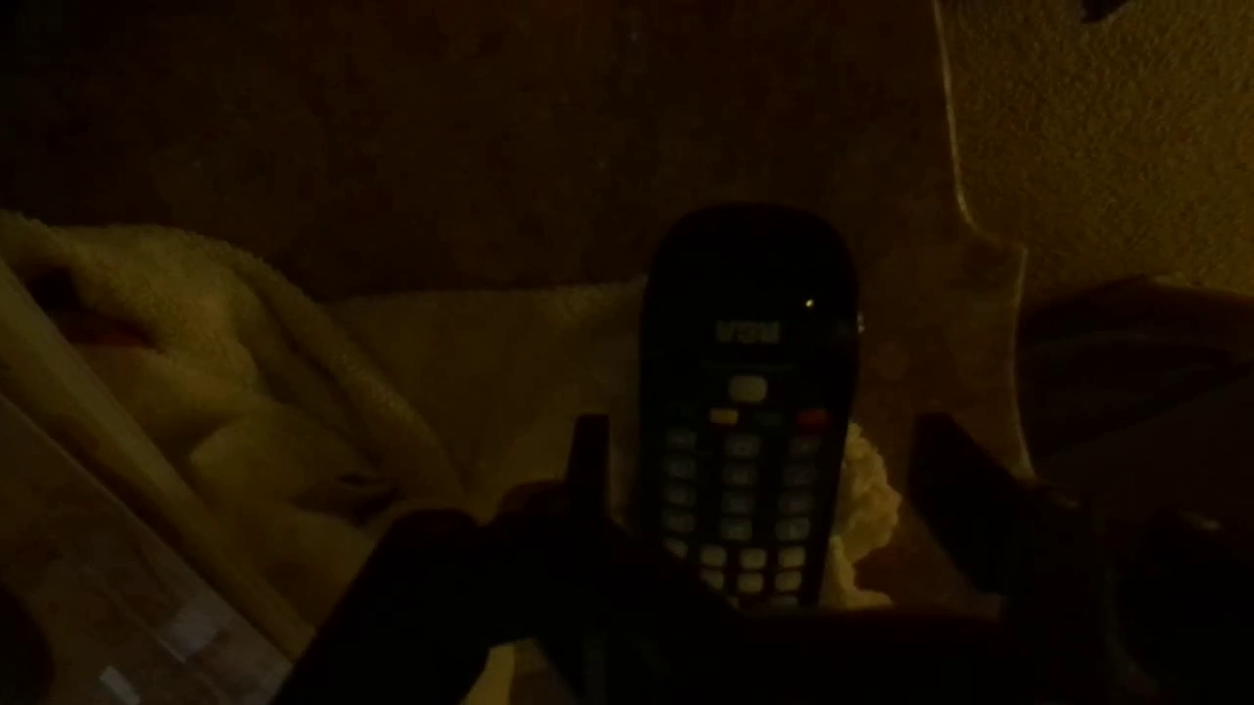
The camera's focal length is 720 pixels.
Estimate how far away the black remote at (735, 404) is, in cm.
16.4
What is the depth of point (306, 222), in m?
0.198
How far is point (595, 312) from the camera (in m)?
0.192
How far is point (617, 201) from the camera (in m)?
0.188
